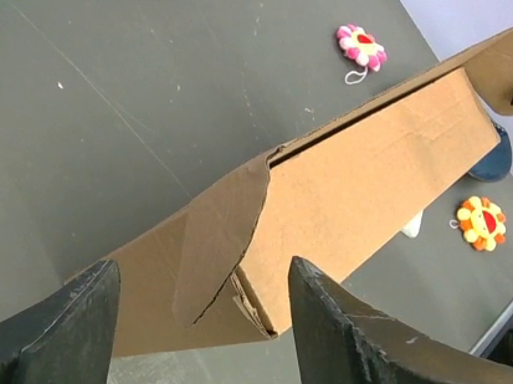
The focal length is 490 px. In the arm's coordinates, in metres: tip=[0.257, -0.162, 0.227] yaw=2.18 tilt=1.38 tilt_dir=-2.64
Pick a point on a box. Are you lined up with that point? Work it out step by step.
Box: at (326, 198)
Going straight down, the gripper lands at: (58, 370)
Gap right in the image: about 0.078 m
Gap up in the image: about 0.058 m
Image right, in the arm's axes = (cos(yaw), sin(yaw)) = (cos(2.18), sin(2.18)) = (-0.572, 0.820)
Image up, in the arm's axes = (-sin(yaw), cos(yaw)) = (-0.820, -0.572)
Move = gap right * image right + gap up * image up = 0.078 * (-0.572, 0.820) + 0.058 * (-0.820, -0.572) = (-0.092, 0.031) m
New position = tip + move = (0.257, -0.162) + (-0.092, 0.031) = (0.165, -0.131) m
Length of the move = sqrt((-0.092)^2 + 0.031^2) = 0.097 m
Lined up (within 0.02 m)? 0.097 >= 0.02, so no
